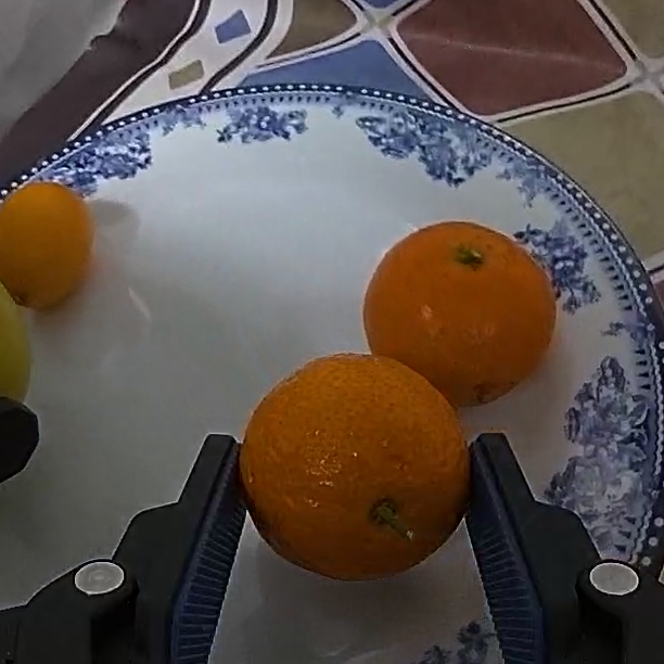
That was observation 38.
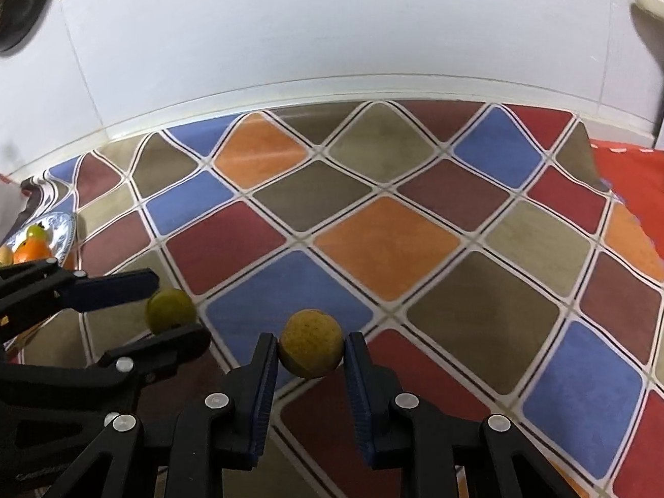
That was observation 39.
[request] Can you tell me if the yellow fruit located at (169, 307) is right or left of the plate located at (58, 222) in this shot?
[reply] right
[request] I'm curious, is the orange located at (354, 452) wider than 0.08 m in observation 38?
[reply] No
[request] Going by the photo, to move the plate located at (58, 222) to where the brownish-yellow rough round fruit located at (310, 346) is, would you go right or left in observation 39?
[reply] right
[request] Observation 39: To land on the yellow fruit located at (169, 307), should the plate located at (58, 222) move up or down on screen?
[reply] down
